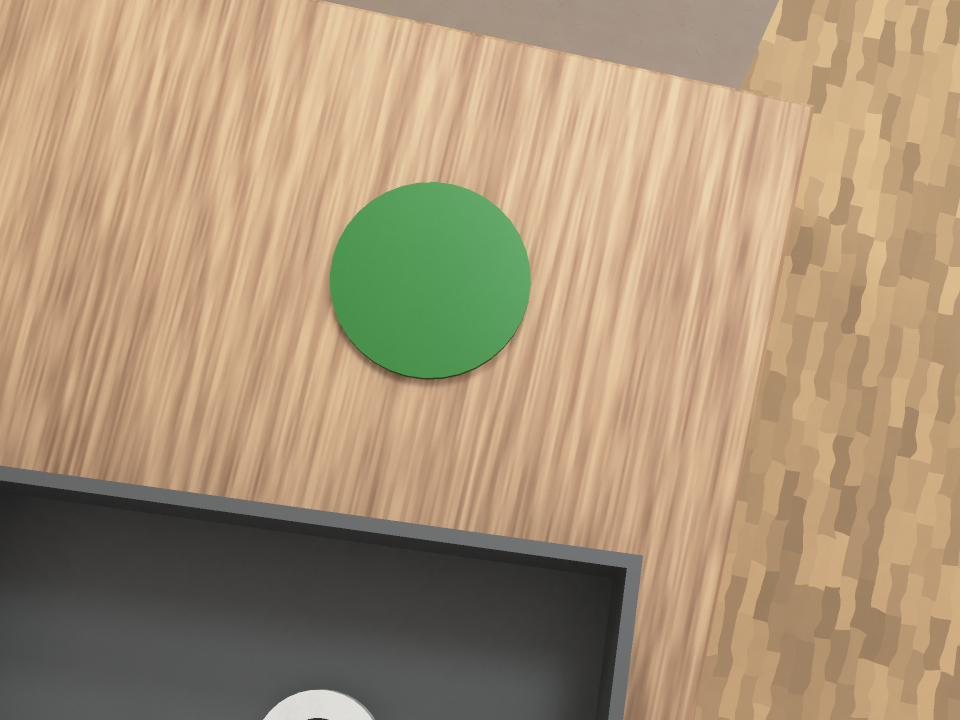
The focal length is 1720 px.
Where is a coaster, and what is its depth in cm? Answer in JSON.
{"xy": [430, 280], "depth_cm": 79.0}
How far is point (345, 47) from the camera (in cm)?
81.5
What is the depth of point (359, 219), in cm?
79.5
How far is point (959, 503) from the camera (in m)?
1.53
